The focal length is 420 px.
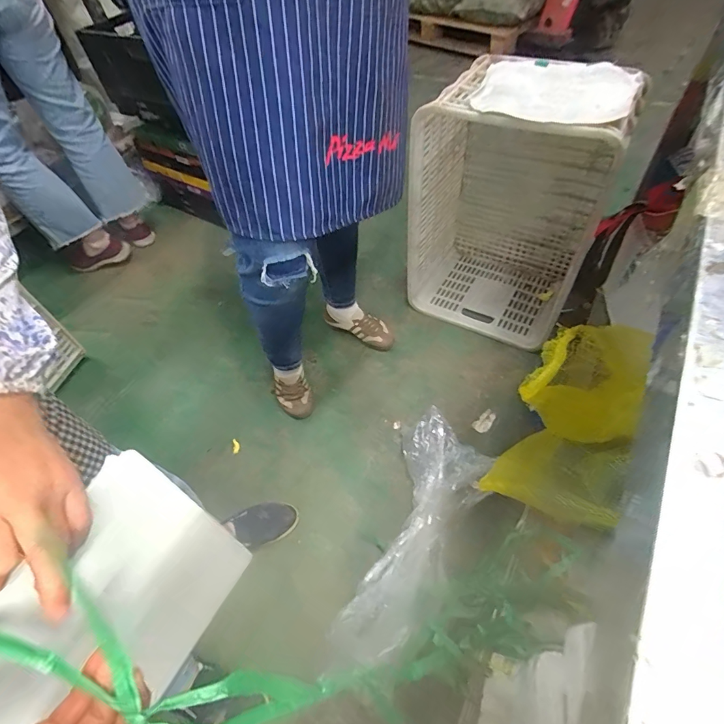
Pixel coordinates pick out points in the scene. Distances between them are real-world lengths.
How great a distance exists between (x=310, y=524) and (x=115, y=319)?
3.521 feet

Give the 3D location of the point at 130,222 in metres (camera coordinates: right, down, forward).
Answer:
(-0.970, -0.584, 1.751)

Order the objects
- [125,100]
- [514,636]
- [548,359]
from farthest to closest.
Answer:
[125,100]
[548,359]
[514,636]

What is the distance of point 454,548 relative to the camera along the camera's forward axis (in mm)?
905

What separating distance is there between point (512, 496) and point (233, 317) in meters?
1.060

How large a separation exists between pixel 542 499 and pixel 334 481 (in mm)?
515

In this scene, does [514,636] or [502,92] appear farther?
[502,92]

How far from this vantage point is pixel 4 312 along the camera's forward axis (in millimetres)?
307

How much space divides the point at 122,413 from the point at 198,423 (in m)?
0.232

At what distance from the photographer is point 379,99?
2.202 ft

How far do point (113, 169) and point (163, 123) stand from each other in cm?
26.9

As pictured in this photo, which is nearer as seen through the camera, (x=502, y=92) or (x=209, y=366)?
(x=502, y=92)

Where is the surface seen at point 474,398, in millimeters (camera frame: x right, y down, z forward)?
(309, 101, 1147)

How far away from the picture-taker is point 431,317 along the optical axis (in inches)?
53.67

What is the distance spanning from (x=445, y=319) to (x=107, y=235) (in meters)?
1.362

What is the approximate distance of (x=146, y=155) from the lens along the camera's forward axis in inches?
72.13

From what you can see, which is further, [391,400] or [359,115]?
[391,400]

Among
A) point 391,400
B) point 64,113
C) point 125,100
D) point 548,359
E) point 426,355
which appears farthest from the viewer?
point 125,100

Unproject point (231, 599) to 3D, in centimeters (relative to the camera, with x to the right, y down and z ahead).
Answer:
(-27.6, 50.2, 88.4)

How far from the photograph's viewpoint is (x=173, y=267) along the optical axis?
1793 mm

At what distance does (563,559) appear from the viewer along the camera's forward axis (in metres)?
0.639

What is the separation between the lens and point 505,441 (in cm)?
104.6

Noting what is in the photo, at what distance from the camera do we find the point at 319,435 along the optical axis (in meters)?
1.111
